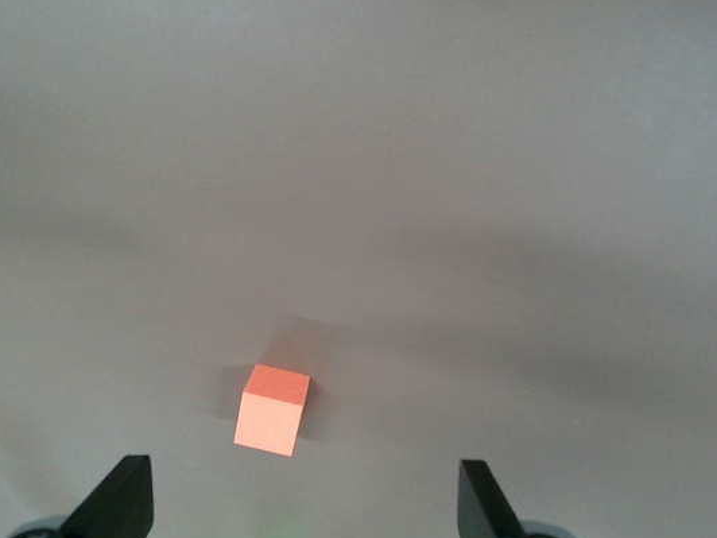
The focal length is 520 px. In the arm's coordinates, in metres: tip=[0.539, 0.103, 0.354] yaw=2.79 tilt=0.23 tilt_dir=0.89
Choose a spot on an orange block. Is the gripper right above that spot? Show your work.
Orange block: pixel (271, 411)
Going straight down, the gripper lands at: (356, 218)
Gap right in the picture ≈ -0.082 m
Gap up in the picture ≈ -0.181 m
Picture right, in the arm's axes = (cos(yaw), sin(yaw)) = (cos(2.79), sin(2.79)) = (-0.939, 0.344)
Picture up, in the arm's axes = (-sin(yaw), cos(yaw)) = (-0.344, -0.939)
Move = gap right × picture right + gap up × picture up = -0.082 × (-0.939, 0.344) + (-0.181) × (-0.344, -0.939) = (0.139, 0.142) m
Target = tip + move = (0.539, 0.103) + (0.139, 0.142) = (0.678, 0.245) m
Length of the move = √(0.139² + 0.142²) = 0.199 m
Lined up (within 0.02 m)? 0.199 ≥ 0.02, so no
